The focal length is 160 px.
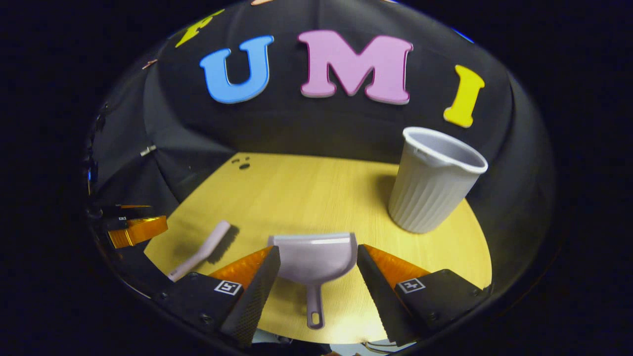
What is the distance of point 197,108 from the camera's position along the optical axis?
453 mm

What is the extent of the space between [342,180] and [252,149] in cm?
40.9

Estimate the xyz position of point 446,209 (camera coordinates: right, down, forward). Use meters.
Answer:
(0.247, 0.060, 0.225)

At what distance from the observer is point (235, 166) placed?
21.23 inches

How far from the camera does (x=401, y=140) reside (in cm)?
49.0

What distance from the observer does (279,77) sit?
0.384 m

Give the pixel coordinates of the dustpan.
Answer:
(315,259)

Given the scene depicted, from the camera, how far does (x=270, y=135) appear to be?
0.557 meters

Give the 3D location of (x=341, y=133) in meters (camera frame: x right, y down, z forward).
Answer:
(0.083, -0.188, 0.513)

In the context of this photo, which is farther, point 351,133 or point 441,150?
point 351,133

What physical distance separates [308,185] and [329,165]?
0.134 m

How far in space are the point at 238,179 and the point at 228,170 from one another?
98 mm

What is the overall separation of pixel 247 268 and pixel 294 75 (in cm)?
52.5

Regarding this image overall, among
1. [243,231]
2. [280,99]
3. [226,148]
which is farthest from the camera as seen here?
[226,148]

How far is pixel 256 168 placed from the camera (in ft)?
1.696

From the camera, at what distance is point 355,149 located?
550mm

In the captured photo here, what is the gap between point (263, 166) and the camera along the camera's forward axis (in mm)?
527

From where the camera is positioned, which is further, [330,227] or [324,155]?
[324,155]
